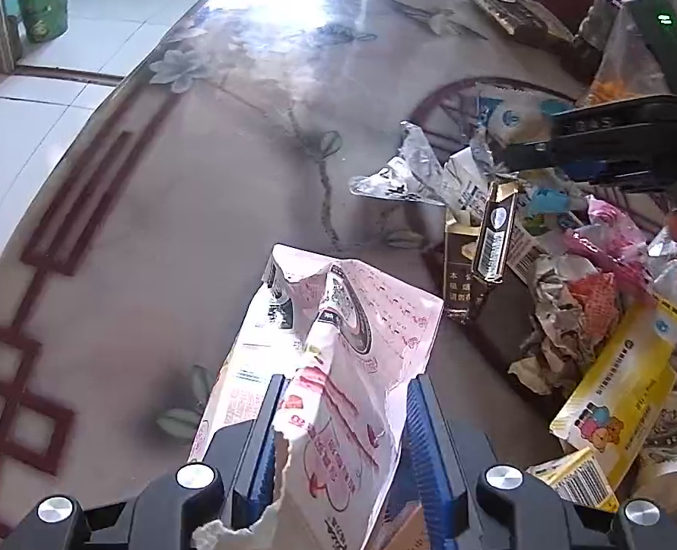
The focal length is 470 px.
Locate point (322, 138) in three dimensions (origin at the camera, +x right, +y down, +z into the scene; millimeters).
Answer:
(-12, -103, 344)

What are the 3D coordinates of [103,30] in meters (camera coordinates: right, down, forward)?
(-0.970, -0.999, 1.556)

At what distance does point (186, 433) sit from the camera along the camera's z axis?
0.214 m

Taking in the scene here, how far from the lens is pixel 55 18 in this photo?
142.3 cm

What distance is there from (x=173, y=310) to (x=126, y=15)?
1981 millimetres

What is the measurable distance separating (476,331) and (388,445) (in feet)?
0.561

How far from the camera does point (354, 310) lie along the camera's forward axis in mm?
143

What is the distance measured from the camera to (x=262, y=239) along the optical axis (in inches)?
11.22

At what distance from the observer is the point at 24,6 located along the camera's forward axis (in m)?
1.293

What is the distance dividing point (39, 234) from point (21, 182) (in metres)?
1.160

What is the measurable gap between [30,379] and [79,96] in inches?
58.87

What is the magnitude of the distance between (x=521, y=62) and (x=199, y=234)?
459mm

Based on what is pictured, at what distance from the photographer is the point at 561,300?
243mm

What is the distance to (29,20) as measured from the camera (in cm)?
135.5

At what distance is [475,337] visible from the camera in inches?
11.07

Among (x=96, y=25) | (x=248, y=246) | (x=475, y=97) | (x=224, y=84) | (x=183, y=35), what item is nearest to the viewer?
(x=248, y=246)

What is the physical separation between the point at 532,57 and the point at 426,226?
0.379 m

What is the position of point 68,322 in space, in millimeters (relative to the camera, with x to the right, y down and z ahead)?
(-149, 26, 227)

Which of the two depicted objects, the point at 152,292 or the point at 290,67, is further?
the point at 290,67

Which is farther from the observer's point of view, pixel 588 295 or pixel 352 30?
pixel 352 30

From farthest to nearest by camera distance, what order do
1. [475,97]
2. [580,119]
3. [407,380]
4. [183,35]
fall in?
[475,97], [183,35], [580,119], [407,380]

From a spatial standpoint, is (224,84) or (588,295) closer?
(588,295)

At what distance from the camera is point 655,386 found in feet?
0.734
